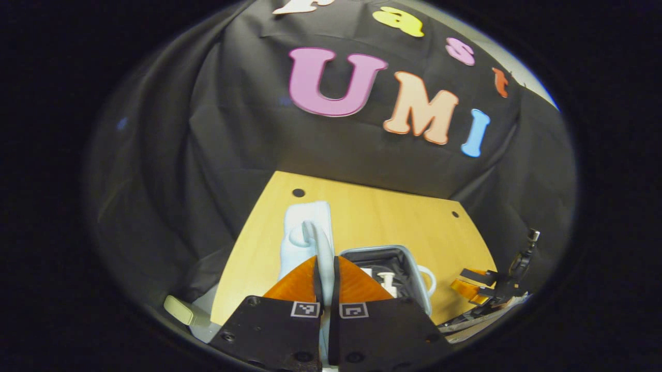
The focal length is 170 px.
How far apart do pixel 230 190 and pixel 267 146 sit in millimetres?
335

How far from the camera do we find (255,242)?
42.1 cm

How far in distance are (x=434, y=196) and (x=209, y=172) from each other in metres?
1.19

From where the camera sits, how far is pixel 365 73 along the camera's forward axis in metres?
0.40

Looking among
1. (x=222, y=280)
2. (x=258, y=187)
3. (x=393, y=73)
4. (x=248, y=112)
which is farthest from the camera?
(x=258, y=187)

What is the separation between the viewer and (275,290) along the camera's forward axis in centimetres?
8.0

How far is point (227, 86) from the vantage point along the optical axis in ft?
1.35

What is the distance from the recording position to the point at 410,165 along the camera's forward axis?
0.69 metres

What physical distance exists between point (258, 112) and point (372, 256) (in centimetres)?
67.5

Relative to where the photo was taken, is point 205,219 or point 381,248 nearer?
point 381,248

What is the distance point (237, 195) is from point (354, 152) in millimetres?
628

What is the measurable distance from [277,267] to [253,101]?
0.63m

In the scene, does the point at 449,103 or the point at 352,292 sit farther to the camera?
the point at 449,103

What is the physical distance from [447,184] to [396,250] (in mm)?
624

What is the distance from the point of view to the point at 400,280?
373 mm

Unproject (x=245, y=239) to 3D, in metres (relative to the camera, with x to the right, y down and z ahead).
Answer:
(-0.250, 0.166, 0.420)

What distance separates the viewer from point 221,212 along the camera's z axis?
2.499 feet

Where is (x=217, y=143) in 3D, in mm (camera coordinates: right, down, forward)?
(-481, -223, 563)

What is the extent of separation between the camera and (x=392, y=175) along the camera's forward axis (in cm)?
73.0

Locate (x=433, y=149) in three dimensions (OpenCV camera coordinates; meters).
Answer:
(0.461, -0.208, 0.620)

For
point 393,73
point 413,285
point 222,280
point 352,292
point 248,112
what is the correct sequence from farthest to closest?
1. point 248,112
2. point 393,73
3. point 413,285
4. point 222,280
5. point 352,292

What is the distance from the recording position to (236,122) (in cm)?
54.0
